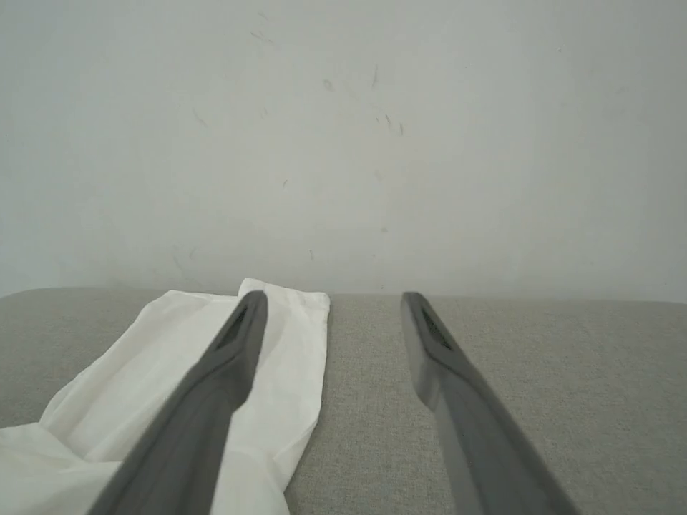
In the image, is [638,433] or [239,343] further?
[638,433]

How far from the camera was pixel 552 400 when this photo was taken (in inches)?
11.49

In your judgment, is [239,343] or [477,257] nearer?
[239,343]

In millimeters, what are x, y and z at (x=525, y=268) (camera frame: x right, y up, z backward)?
(291, -18, -568)

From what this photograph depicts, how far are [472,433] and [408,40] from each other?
0.479 m

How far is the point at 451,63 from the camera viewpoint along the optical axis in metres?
0.441

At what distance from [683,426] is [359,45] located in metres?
0.500

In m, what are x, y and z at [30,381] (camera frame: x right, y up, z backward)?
(-0.322, -0.128, -0.346)

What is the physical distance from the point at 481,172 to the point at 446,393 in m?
0.489

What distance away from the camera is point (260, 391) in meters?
0.306

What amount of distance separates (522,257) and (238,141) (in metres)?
0.478

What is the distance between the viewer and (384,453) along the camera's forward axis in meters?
0.257

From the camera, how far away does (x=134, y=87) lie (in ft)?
1.684

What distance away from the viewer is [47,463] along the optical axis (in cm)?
23.6

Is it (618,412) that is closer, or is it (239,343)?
(239,343)

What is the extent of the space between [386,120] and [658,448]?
17.27 inches

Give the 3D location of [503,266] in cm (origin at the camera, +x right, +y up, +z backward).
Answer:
(25.7, -1.5, -57.1)

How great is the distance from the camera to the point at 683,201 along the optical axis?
0.483 meters

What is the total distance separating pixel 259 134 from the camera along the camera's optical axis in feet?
1.717

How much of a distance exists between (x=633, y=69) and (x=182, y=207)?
0.680 metres

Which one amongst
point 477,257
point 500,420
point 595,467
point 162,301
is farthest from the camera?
point 477,257

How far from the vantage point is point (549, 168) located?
48.9cm

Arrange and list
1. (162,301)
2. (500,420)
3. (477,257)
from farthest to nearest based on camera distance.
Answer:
(477,257) > (162,301) > (500,420)
